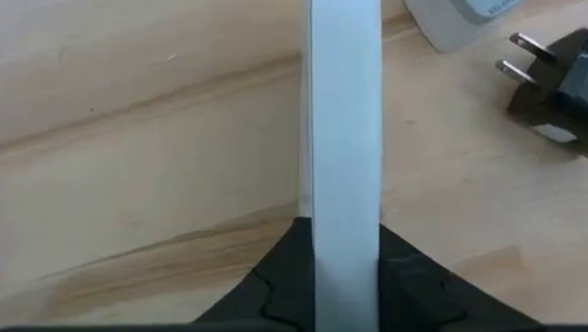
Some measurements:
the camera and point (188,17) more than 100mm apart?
Yes
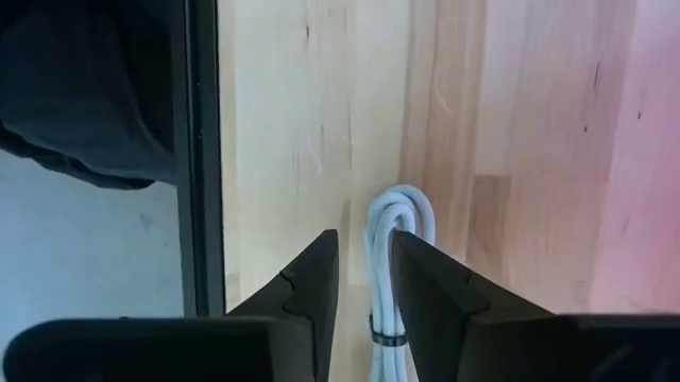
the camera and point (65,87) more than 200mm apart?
Yes
